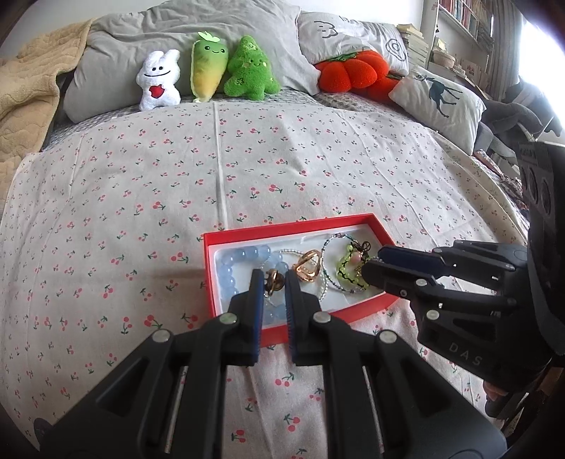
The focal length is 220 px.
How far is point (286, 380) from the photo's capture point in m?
0.15

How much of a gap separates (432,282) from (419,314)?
0.03 meters

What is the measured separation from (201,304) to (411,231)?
0.30m

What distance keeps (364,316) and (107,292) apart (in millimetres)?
263

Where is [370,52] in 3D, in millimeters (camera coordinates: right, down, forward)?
(412, -721, 637)

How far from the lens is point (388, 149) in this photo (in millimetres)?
427

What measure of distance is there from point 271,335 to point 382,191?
0.30 metres

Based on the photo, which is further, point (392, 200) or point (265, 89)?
point (265, 89)

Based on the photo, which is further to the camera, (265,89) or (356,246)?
(265,89)

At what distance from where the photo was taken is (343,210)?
0.29 meters

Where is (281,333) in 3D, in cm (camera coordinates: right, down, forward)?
(0.6, 8.0, 14.4)

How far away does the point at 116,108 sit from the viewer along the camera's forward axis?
1.532ft

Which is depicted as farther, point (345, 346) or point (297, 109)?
point (297, 109)

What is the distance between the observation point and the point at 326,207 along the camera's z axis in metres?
0.29

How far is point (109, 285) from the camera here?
17.4cm

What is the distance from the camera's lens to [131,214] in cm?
23.8

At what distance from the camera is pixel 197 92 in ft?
1.54

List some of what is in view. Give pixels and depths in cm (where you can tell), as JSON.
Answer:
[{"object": "green bead bracelet", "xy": [344, 270]}, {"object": "gold ring", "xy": [309, 265]}, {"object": "orange pumpkin cushion", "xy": [353, 72], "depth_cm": 61.8}, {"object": "red box", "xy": [244, 235], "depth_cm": 19.0}, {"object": "small gold earring", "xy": [274, 280]}, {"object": "deer-print pillow", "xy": [438, 95], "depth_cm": 53.9}]
